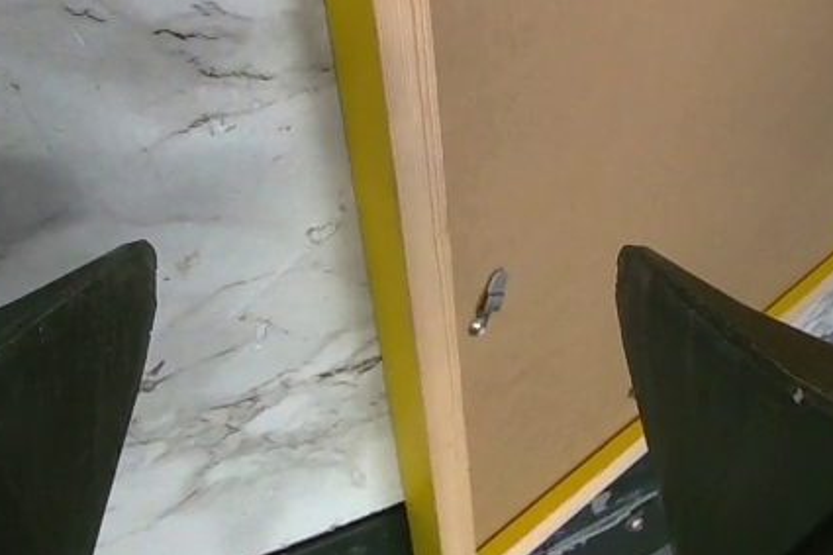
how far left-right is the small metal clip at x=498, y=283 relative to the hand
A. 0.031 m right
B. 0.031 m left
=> A
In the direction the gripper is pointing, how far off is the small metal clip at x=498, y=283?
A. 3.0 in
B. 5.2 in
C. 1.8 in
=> C
